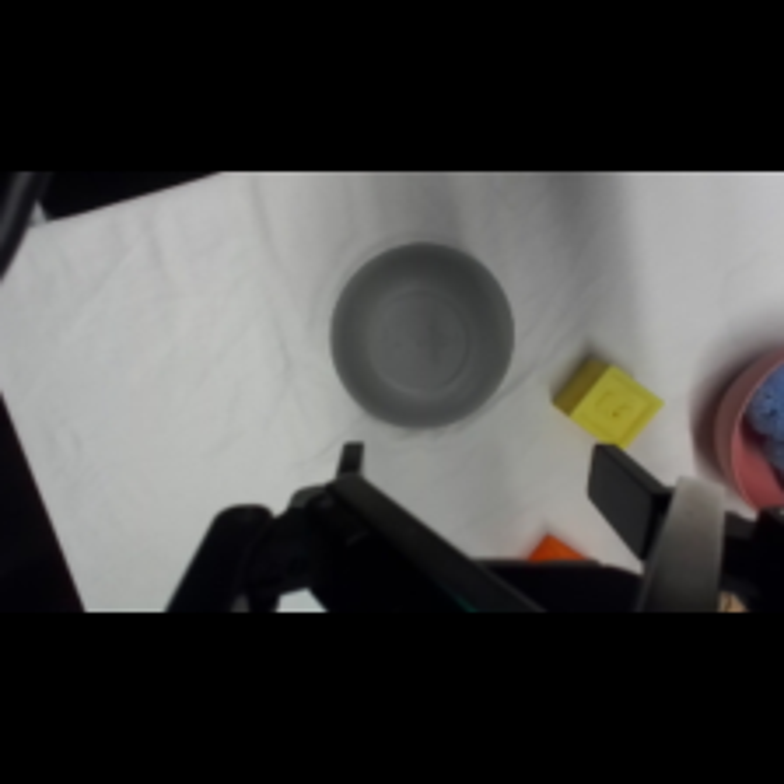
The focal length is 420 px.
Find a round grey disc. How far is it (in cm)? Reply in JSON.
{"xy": [421, 334], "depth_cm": 34.6}
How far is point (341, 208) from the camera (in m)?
0.391
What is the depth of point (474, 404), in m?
0.382
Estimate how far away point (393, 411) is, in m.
0.378
